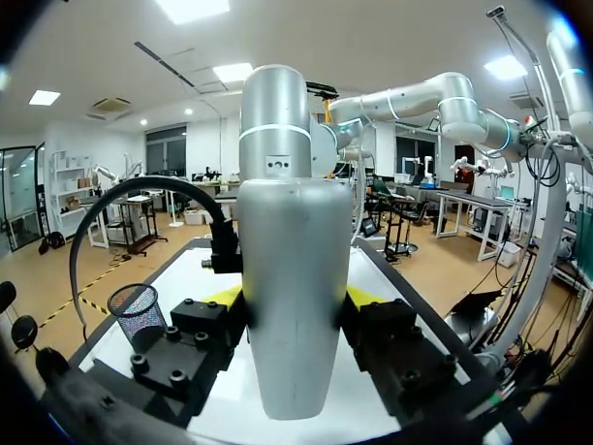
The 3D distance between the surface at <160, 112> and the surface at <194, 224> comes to 10 feet.
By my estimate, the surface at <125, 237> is 7 feet from the camera.
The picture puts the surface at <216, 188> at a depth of 13 feet.
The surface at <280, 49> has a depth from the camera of 6 feet.
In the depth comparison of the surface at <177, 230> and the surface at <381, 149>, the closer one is the surface at <177, 230>.
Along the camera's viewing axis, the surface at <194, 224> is 12 feet out.
